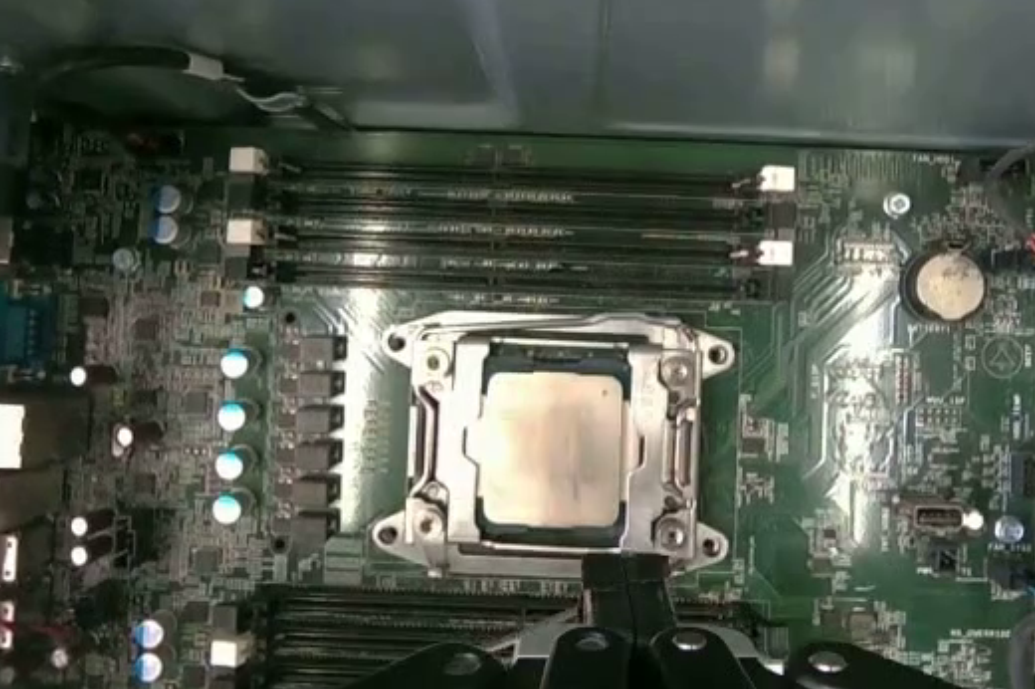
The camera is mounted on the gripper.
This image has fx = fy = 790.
- How far should the jaws open to grab the coin battery?
A. 0.02 m B. 0.01 m
- A. 0.02 m
- camera to the cpu cover distance pls
A. 0.39 m B. 0.22 m
- B. 0.22 m
- How far is the coin battery from me, looking through this camera?
A. 0.14 m B. 0.23 m
- B. 0.23 m
